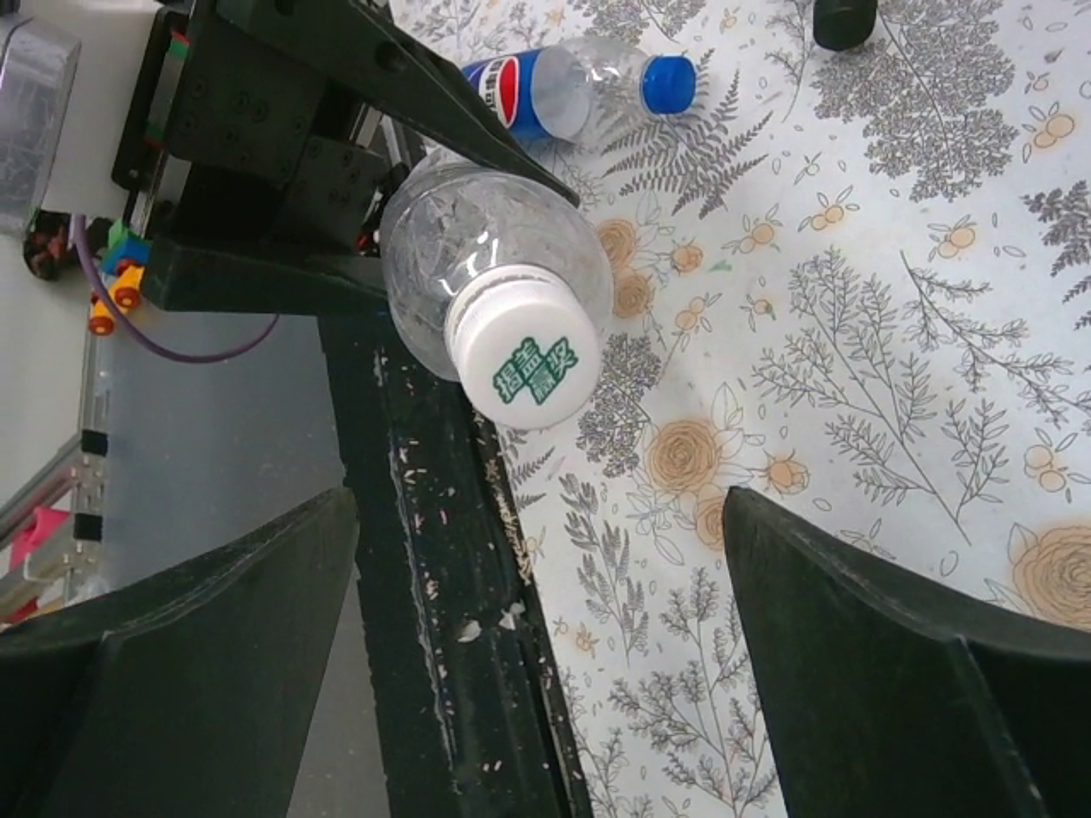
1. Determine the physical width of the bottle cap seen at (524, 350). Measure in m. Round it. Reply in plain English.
Around 0.03 m across.
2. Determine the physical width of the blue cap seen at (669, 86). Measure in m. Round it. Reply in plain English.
Around 0.03 m across.
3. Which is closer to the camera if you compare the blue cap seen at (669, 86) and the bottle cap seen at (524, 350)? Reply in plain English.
the bottle cap
